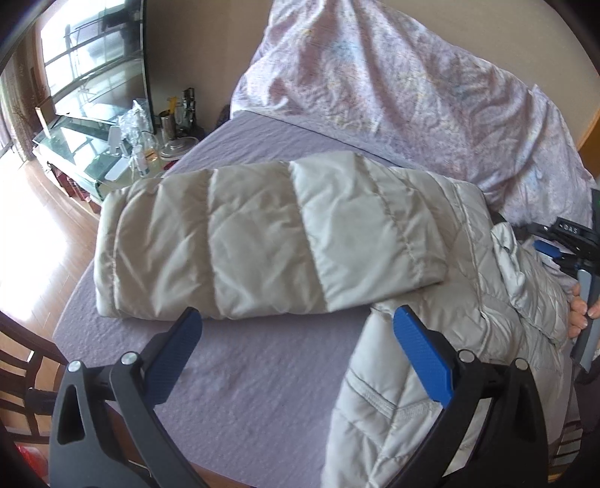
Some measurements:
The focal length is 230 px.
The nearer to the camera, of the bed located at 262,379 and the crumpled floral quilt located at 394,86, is the bed.
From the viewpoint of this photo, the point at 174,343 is 7.9 cm away.
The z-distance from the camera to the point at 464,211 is 32.4 cm.
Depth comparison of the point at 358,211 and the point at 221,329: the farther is the point at 358,211.
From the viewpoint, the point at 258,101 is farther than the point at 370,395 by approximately 23.3 cm.
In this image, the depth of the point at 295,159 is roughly 31.7 cm.
